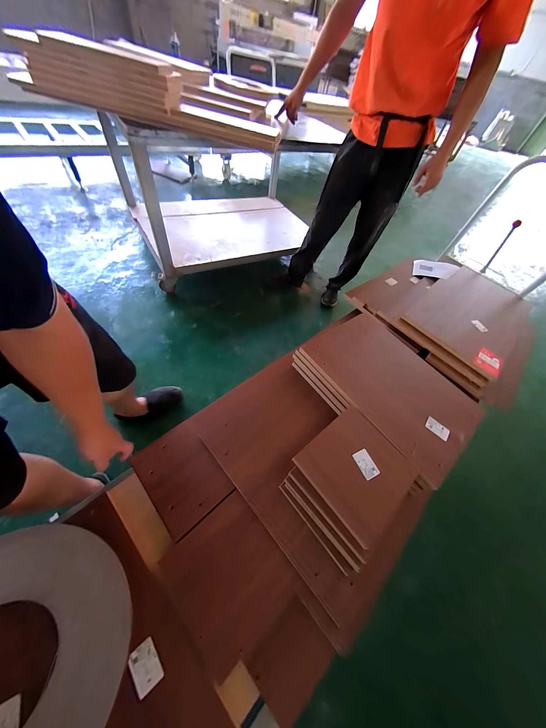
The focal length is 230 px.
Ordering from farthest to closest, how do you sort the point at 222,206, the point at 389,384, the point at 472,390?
the point at 222,206
the point at 472,390
the point at 389,384

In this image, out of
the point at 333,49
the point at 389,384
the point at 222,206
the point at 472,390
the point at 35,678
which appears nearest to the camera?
the point at 35,678

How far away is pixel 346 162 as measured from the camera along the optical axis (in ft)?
3.420

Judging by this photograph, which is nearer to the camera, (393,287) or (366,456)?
(366,456)

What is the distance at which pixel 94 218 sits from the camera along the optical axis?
5.367 feet

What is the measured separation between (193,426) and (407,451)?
548 millimetres

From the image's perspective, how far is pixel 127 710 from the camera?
35.8cm

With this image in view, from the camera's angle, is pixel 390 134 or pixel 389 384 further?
pixel 390 134

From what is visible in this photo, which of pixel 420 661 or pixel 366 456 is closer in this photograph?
pixel 366 456

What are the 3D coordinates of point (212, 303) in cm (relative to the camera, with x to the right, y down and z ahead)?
(-37.4, -37.4, 142.7)

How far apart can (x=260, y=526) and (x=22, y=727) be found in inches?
15.92

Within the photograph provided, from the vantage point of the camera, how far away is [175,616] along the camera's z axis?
418 millimetres

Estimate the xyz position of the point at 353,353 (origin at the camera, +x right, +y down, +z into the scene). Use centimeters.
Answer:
(24.6, -3.2, 70.0)

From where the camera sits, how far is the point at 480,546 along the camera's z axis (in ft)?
2.272

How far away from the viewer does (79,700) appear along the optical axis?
0.345 m

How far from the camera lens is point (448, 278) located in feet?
3.544

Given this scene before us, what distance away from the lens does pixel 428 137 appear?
2.977 ft

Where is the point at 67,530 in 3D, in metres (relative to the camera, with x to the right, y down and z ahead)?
(-0.408, 0.330, 0.456)

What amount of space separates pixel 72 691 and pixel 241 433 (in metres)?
0.465

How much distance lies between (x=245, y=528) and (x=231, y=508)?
5.0 cm

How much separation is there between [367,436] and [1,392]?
1309mm

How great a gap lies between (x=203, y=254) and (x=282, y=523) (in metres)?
1.339

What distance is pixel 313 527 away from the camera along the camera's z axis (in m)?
0.498
